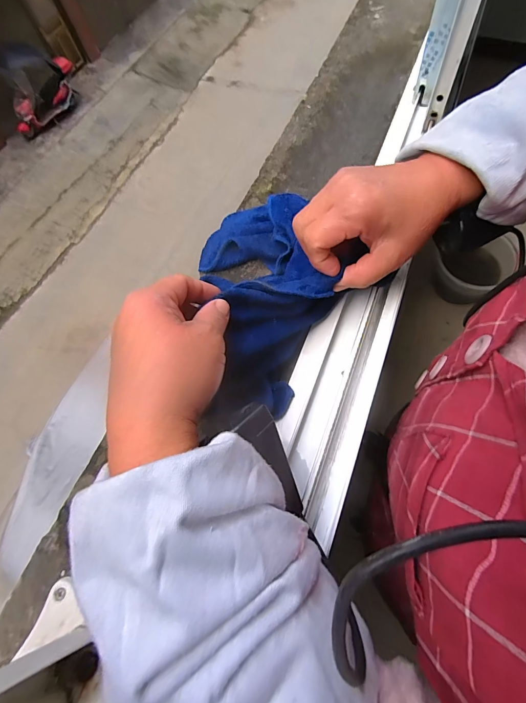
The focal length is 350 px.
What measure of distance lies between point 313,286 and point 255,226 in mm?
139

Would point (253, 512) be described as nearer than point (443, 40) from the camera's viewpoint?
Yes

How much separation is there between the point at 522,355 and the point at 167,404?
0.642ft

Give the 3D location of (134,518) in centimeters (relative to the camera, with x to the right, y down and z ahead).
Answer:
(-4.9, 6.4, 14.8)

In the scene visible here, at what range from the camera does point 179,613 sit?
0.141 m

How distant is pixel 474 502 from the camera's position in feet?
0.547

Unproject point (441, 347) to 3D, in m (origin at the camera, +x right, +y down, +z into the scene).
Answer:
(0.729, -0.022, 1.362)

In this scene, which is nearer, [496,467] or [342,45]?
[496,467]

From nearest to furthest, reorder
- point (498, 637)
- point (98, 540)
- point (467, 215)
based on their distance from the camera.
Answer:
point (498, 637) → point (98, 540) → point (467, 215)

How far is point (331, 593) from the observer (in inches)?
7.39

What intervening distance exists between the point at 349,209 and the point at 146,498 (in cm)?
20.2

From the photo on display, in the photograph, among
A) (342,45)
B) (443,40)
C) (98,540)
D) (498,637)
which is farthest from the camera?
(342,45)

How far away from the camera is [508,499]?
0.504ft

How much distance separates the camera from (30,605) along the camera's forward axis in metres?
0.288

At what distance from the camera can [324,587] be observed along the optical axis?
18.8 cm

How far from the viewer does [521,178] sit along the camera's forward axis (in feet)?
0.706

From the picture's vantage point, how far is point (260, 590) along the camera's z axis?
0.499ft

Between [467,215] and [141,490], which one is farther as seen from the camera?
[467,215]

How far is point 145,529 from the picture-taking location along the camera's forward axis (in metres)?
0.146

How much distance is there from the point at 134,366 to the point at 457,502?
176 millimetres

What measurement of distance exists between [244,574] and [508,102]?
0.328 m

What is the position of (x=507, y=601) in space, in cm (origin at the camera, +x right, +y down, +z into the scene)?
(9.2, 9.3, 13.3)

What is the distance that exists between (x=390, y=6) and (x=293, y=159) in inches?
16.41
